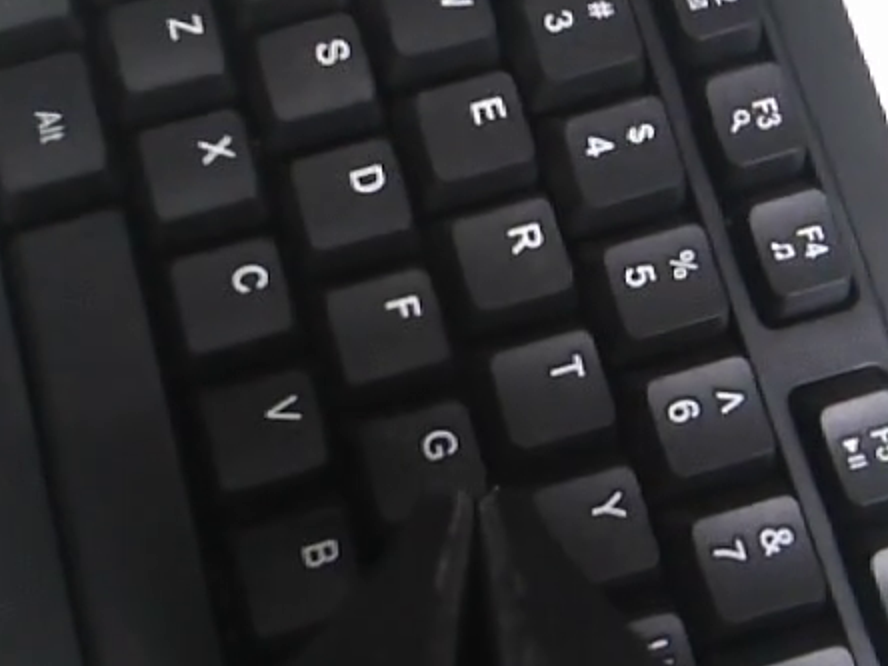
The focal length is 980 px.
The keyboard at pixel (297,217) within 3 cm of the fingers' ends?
No.
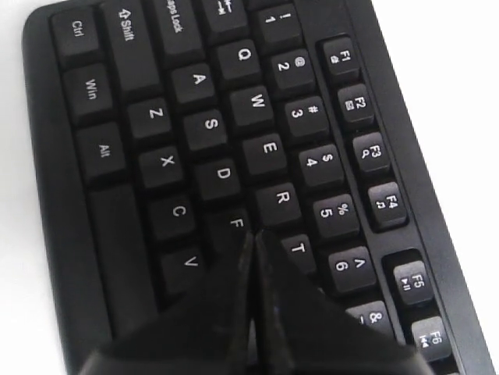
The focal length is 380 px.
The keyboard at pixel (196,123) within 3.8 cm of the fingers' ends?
No.
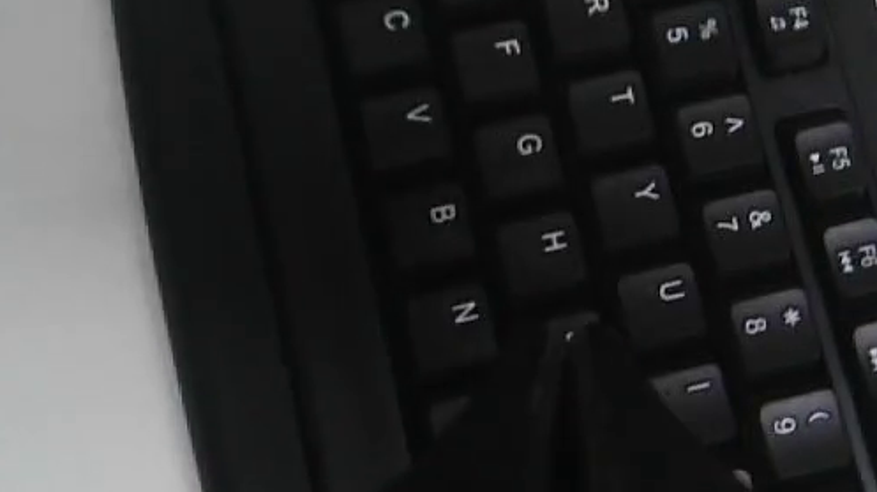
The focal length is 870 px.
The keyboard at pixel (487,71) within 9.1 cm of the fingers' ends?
Yes.
